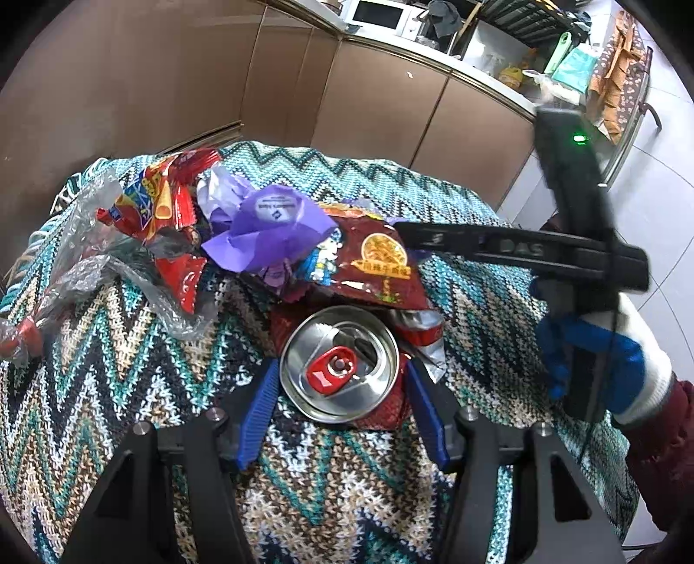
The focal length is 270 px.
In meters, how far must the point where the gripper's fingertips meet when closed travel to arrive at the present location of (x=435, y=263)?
0.133

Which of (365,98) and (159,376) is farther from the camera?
(365,98)

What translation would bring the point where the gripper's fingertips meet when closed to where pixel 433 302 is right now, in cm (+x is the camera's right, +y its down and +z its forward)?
(6.4, -2.7, 5.3)

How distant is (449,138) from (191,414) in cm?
115.3

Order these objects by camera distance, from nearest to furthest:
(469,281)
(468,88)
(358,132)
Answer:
(469,281) < (468,88) < (358,132)

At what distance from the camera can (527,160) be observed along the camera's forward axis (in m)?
0.830

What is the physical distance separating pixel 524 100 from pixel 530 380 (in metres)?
1.109

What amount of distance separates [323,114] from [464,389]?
44.90 inches

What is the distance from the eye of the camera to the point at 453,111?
80.5 centimetres

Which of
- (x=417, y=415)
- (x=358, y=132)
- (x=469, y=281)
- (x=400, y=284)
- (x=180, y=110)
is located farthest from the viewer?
(x=358, y=132)

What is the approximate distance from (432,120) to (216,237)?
1.083 m

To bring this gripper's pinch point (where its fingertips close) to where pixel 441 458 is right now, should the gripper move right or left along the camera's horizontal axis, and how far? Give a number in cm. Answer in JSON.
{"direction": "right", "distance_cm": 2.9}

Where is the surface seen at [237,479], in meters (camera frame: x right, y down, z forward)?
(-0.043, 0.075, 0.081)

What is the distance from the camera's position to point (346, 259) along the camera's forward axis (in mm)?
121

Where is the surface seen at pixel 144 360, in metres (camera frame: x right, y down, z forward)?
(-0.096, 0.033, 0.099)

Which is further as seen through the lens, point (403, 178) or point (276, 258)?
point (403, 178)

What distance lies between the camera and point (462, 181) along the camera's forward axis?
1003 mm

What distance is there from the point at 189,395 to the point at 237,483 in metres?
0.044

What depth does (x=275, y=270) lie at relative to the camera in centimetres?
10.6

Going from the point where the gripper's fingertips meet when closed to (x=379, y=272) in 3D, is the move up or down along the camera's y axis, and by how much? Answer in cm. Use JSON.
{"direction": "up", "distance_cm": 4.4}

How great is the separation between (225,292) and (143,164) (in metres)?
0.211

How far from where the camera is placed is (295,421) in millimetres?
106

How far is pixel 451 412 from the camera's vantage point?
78 mm

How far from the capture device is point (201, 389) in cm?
10.2

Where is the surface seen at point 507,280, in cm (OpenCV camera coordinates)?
(17.2, -1.2, 24.2)

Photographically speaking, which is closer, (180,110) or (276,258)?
(276,258)

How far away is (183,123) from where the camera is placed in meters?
0.321
